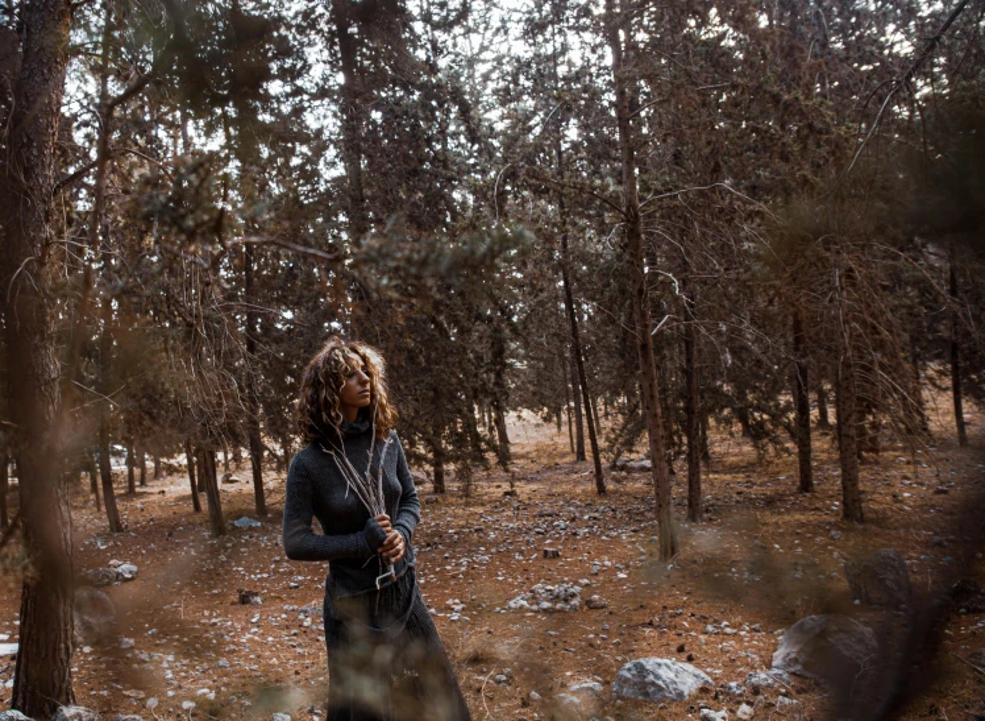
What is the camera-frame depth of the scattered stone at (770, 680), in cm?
419.9
